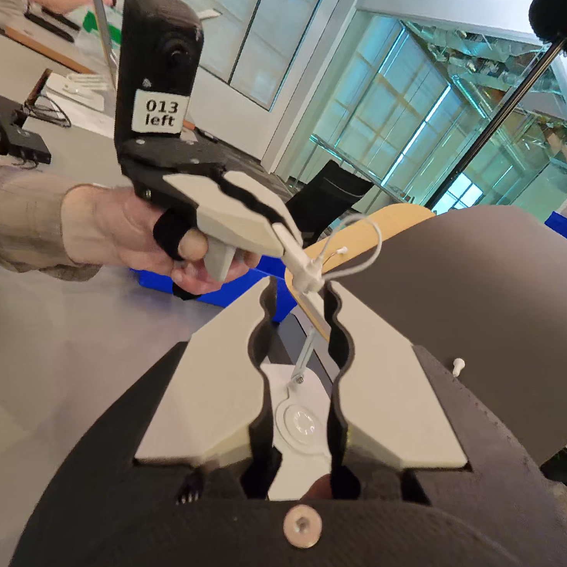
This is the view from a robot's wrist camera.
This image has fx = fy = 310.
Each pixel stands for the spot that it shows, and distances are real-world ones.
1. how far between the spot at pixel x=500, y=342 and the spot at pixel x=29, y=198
Best guess: 18.5 inches.
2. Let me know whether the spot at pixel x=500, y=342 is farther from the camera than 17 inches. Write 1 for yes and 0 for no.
0
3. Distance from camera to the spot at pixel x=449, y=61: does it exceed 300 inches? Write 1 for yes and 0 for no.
0
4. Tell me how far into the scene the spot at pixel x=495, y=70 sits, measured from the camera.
Roughly 171.0 inches.
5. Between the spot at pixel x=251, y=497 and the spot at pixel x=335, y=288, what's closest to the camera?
The spot at pixel x=335, y=288 is nearer the lens.
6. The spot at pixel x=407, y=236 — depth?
Depth: 16.6 inches.
